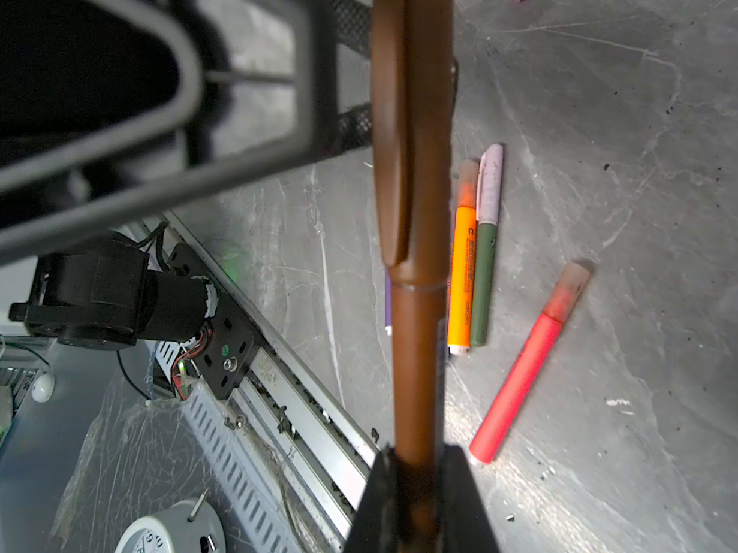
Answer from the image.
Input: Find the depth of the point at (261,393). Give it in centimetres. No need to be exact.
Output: ~40 centimetres
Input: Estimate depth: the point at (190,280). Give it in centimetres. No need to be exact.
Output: ~45 centimetres
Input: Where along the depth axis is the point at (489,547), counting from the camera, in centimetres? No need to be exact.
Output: ~7 centimetres
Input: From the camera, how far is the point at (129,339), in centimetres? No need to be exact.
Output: ~39 centimetres
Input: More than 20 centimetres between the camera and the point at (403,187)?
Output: nope
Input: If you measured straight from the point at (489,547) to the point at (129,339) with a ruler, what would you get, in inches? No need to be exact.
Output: ~16 inches
